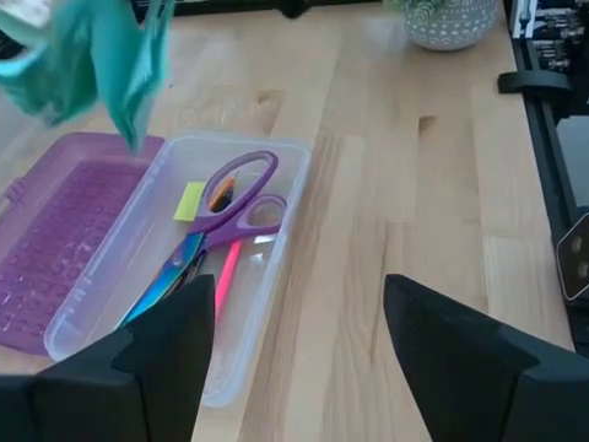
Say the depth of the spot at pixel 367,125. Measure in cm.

38.9 cm or so.

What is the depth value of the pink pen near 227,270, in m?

Close to 0.297 m.

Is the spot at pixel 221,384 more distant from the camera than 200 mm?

Yes.

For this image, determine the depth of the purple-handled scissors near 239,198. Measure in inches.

It's roughly 12.5 in from the lens.

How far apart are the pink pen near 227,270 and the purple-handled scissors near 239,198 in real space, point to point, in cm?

About 6.0 cm apart.

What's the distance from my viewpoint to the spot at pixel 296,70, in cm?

Maybe 46.4 cm.

